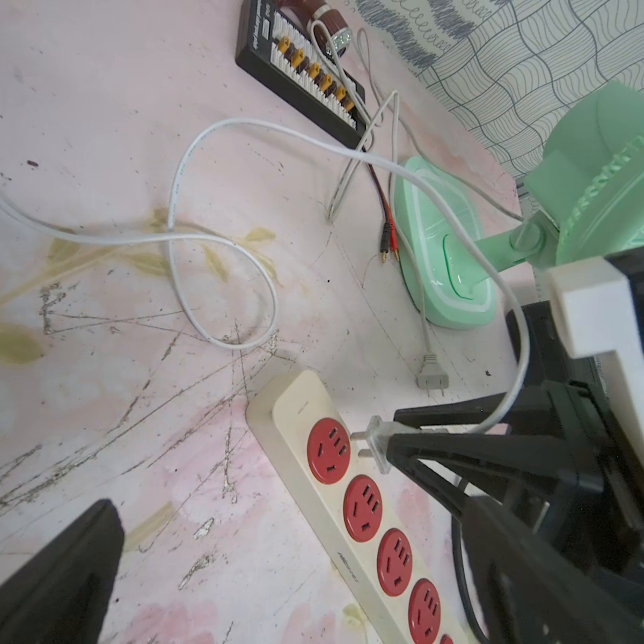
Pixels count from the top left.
If the green fan were pushed to the right in the image, would it end up nearer the photo's centre?
a: yes
b: no
b
Would the plug need a longer hook than the green fan to pull it in to the camera?
a: yes
b: no
b
Which way does the power strip slide in the picture if it's pulled toward the green fan, right or left?
a: right
b: left
a
If the camera's view of one object were obstructed by the other after lining them up, which would be getting obstructed, the green fan or the power strip?
a: the green fan
b: the power strip
a
